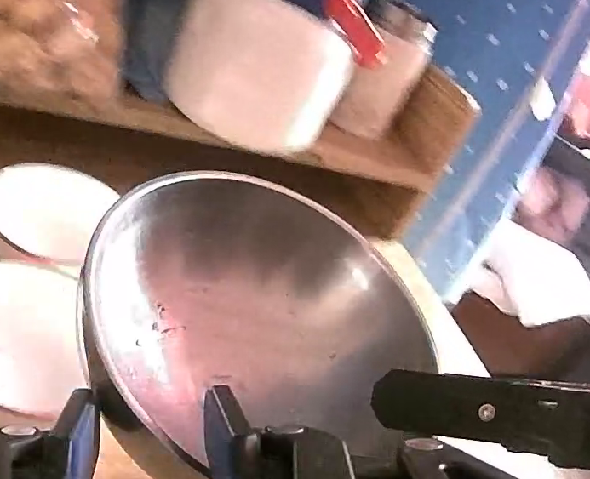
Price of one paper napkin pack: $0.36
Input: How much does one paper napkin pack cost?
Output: One paper napkin pack costs $0.36.
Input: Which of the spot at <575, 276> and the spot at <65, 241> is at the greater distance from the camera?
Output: The spot at <575, 276> is more distant.
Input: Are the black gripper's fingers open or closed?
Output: The gripper's fingers are open, with gaps between them.
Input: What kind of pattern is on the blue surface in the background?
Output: It has small, light-coloured marks scattered over it.
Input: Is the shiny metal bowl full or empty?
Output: Empty
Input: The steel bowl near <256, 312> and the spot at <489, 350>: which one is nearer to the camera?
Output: It's the steel bowl near <256, 312>.
